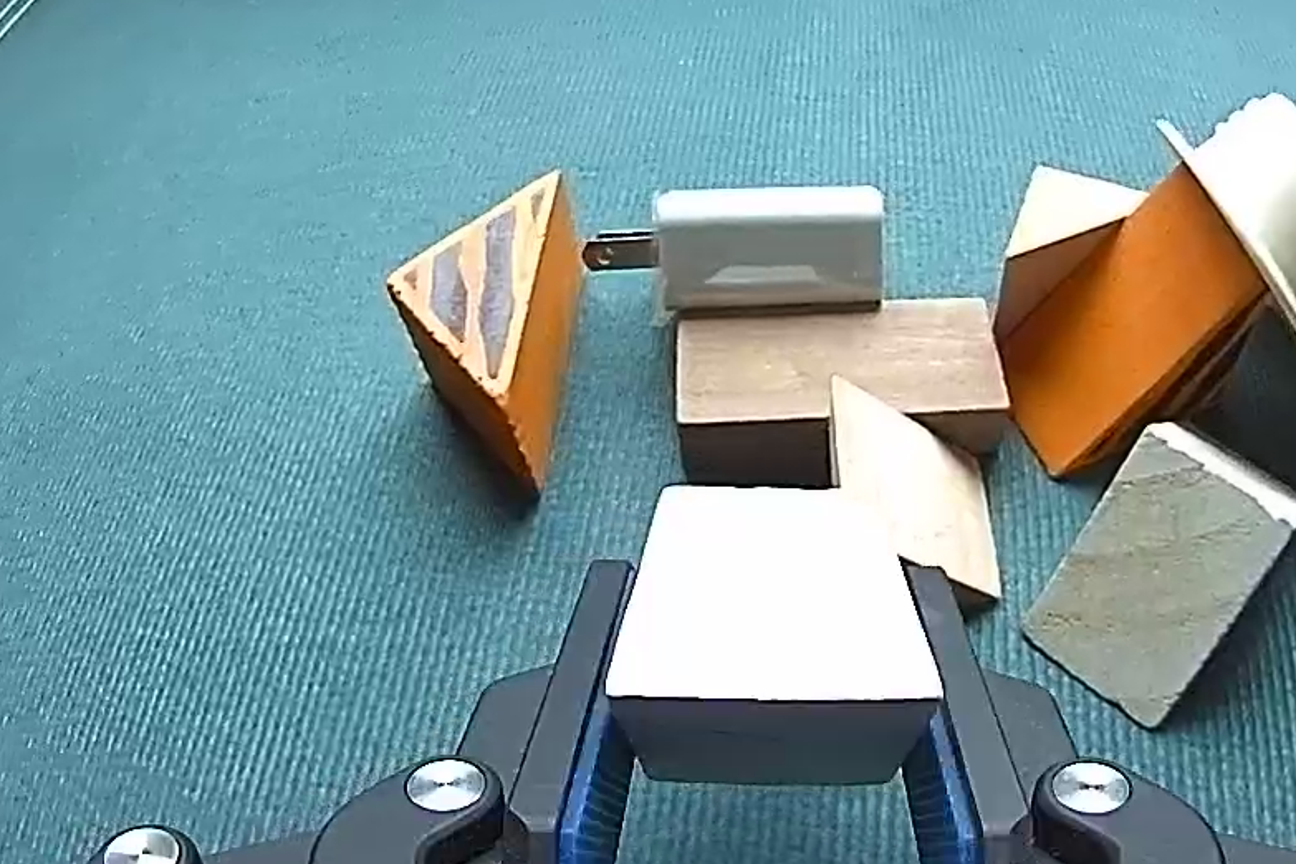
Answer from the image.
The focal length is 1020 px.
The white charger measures 23 millimeters across.
